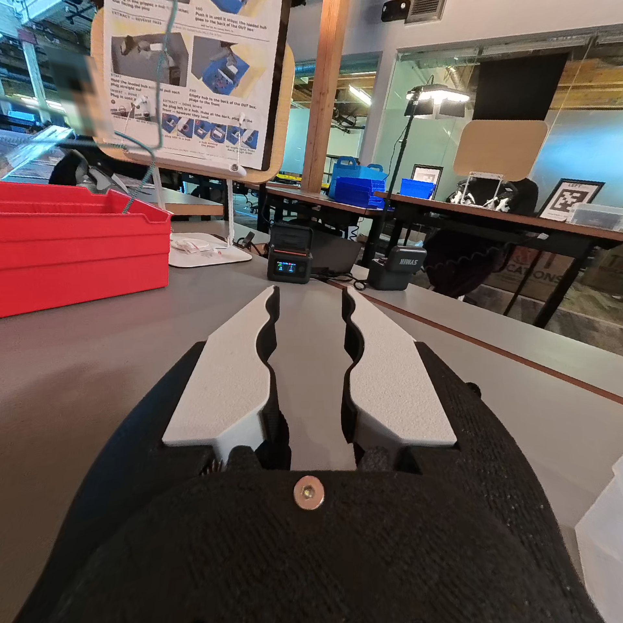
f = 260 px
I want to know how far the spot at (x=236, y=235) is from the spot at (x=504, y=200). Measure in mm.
The actual distance between the spot at (x=236, y=235) and the spot at (x=504, y=200) is close to 1690mm.

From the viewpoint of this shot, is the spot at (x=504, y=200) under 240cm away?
yes

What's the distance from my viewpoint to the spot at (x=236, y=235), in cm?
From the viewpoint of this photo, the spot at (x=236, y=235) is 72.5cm away.

